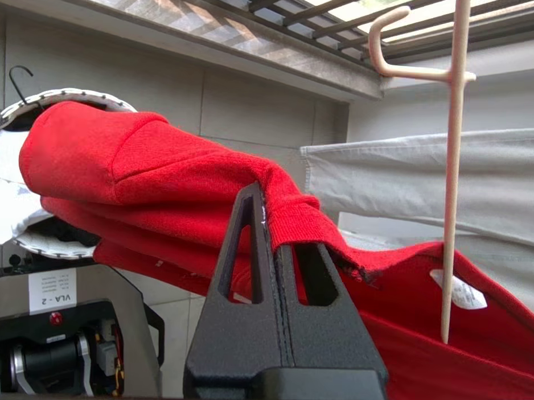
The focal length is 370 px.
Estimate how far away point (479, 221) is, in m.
0.733
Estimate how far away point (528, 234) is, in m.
0.670
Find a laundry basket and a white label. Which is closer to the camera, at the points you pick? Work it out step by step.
Laundry basket: at (19, 115), depth ≈ 73.9 cm
White label: at (52, 285), depth ≈ 87.7 cm
Comparison: 73.9 < 87.7
Closer to the camera: laundry basket
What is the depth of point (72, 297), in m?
0.913
